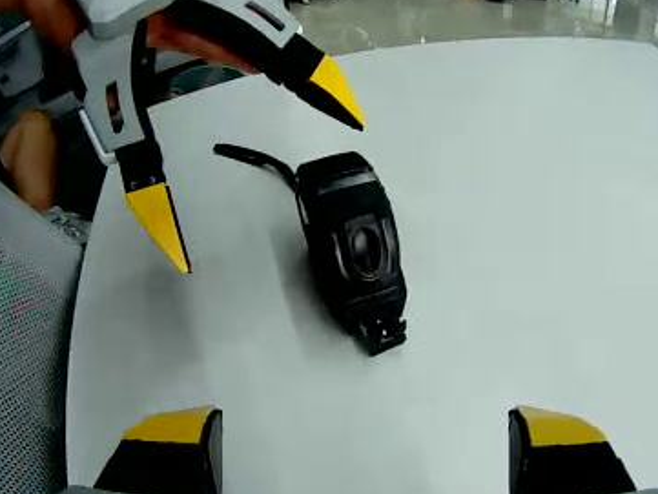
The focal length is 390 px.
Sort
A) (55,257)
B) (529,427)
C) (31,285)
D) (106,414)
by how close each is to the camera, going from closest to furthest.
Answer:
1. (529,427)
2. (106,414)
3. (31,285)
4. (55,257)

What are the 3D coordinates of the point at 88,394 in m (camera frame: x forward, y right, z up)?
(0.210, -0.163, -0.100)

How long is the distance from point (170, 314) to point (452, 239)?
0.21m

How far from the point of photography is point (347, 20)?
3.35m

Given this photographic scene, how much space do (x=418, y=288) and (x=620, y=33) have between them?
4892 mm

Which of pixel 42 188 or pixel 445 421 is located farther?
pixel 42 188

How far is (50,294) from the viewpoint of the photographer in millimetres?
269

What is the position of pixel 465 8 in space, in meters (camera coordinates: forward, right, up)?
(3.430, 1.452, 2.595)

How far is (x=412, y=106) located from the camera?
15.85 inches

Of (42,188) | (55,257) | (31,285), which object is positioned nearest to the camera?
(31,285)

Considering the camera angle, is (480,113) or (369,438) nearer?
(369,438)

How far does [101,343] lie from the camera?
0.778 ft

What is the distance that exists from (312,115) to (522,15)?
13.947 feet

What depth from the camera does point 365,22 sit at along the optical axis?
10.628 feet

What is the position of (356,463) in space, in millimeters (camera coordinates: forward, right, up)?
(175, 12, -111)

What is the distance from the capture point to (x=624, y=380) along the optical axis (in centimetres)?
17.6

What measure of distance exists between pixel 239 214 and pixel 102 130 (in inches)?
6.32

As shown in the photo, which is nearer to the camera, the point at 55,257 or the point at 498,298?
the point at 498,298

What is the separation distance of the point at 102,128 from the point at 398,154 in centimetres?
25.6

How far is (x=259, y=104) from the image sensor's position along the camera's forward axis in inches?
17.55

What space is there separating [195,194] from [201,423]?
276mm

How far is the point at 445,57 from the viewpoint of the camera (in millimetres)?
500

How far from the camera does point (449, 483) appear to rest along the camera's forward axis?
6.34 inches
